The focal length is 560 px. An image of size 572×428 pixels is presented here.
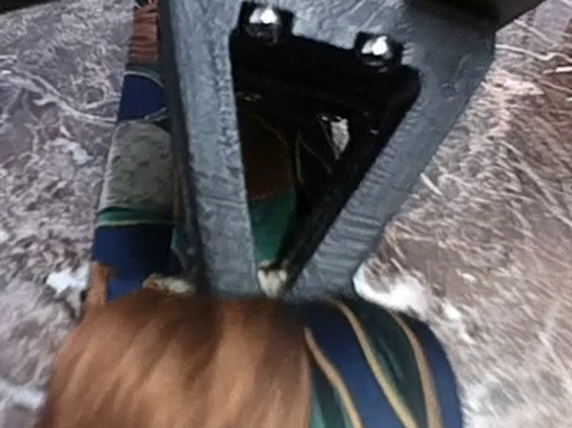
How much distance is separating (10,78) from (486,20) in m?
0.165

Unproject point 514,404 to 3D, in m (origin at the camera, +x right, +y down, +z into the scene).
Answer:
(0.055, 0.045, 0.121)

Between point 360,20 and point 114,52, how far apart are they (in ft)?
0.437

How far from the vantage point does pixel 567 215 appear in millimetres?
165

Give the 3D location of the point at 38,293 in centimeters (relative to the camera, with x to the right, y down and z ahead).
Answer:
(-6.1, 2.0, 12.8)

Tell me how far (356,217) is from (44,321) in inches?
3.05

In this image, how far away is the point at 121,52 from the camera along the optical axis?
0.659ft

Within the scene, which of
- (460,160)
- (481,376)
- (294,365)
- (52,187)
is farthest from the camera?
(460,160)

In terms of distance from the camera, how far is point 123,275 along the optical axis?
5.07 inches

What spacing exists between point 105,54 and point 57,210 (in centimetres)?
8.1

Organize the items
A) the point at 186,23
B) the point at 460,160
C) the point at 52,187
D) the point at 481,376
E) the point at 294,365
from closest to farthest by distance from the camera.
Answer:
the point at 294,365 → the point at 186,23 → the point at 481,376 → the point at 52,187 → the point at 460,160

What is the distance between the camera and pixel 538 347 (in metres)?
0.132

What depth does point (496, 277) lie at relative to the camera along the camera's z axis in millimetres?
146

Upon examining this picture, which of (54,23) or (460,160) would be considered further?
(54,23)

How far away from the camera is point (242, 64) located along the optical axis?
0.112 meters

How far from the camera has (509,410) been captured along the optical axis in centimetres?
12.0

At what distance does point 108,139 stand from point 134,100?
1.6 cm

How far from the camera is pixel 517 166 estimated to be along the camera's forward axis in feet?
0.584

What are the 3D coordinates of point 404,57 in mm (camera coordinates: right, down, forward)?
(22, -28, 98)

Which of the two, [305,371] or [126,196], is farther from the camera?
[126,196]

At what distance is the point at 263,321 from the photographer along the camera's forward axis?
6.9 cm

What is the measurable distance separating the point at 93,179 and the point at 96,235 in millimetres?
25

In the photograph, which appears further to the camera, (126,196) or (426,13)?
(126,196)
